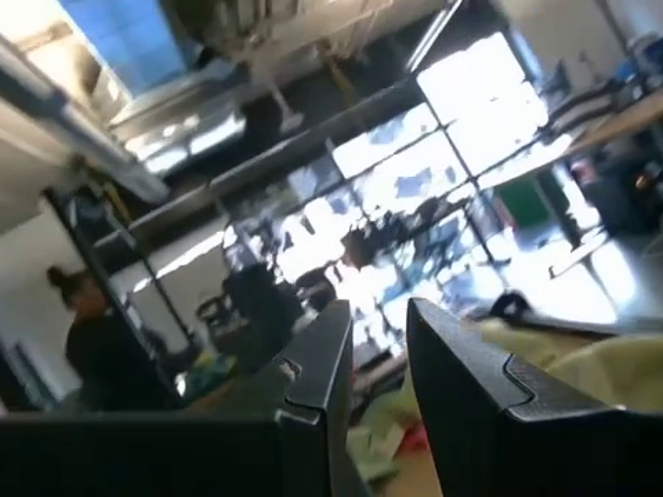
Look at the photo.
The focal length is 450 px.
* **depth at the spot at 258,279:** 642 millimeters.
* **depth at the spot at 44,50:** 2667 millimeters.
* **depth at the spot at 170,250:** 4310 millimeters.
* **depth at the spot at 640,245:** 3055 millimeters.
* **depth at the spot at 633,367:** 347 millimeters.
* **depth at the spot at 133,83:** 3037 millimeters.
